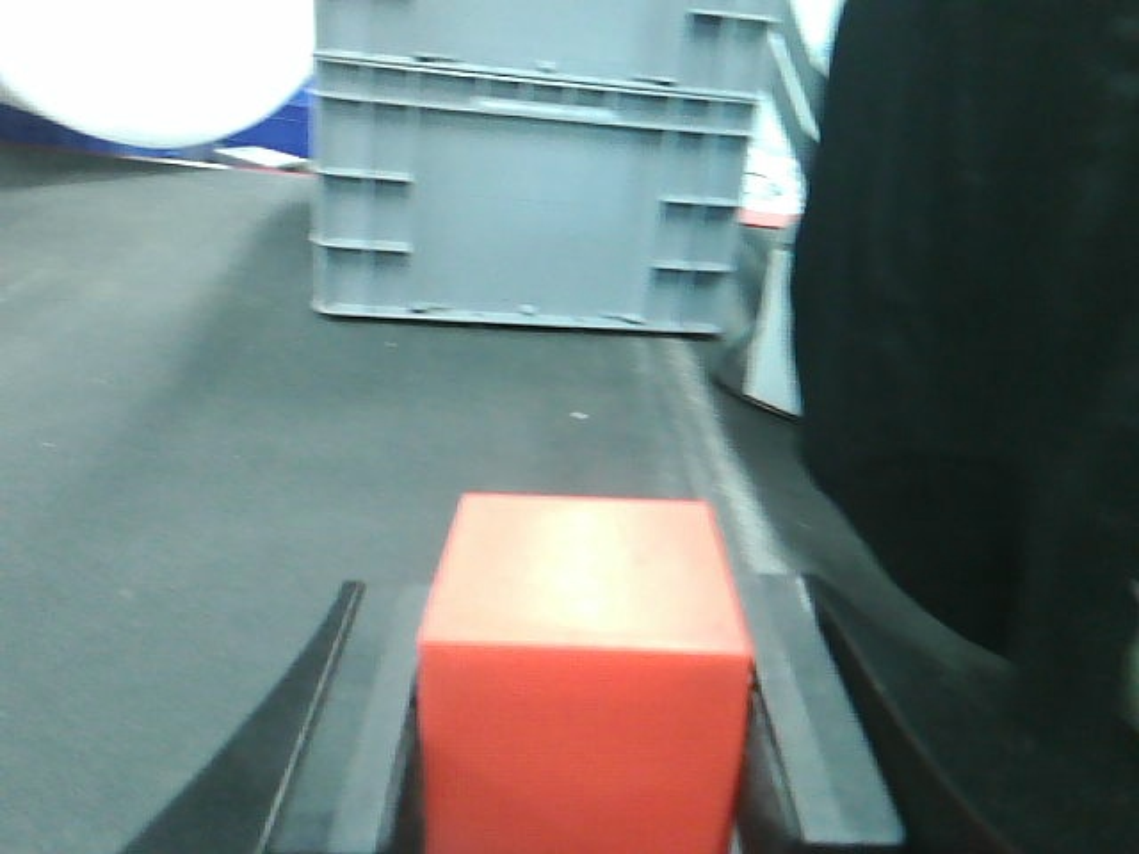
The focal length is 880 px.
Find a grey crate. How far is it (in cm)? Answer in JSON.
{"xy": [516, 214], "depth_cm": 82.5}
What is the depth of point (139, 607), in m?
0.45
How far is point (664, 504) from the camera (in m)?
0.11
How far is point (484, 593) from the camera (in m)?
0.09
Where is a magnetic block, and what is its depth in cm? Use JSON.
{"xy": [584, 684], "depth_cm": 8.6}
